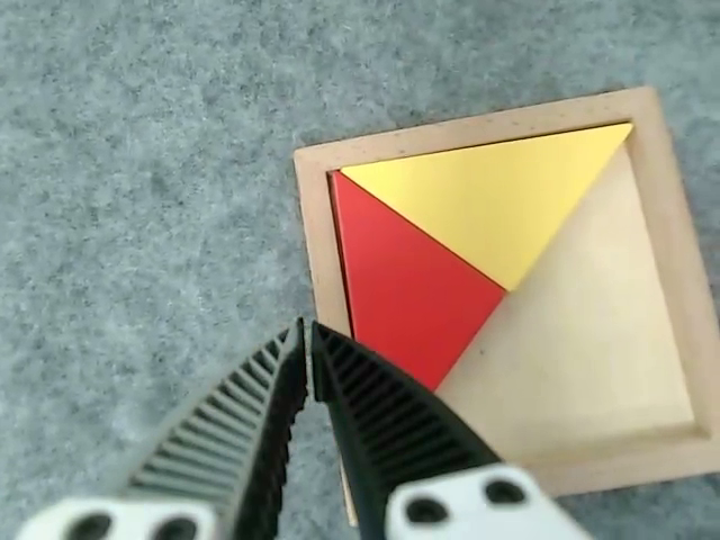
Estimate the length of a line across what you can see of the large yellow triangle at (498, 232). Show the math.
Actual size ≈ 4.7 cm
Endpoints: (485, 146), (508, 289)
Apparent size = √((508 - 485)² + (289 - 146)²) = 145 px
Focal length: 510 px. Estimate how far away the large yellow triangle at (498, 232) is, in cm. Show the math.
Depth = focal length · actual size / apparent size = 510 · 4.7 / 145 = 16.5 cm
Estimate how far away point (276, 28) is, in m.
0.19
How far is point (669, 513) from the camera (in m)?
0.16
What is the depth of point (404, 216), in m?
0.17
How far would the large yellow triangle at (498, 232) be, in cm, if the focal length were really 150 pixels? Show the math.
Depth = focal length · actual size / apparent size = 150 · 4.7 / 145 = 4.9 cm
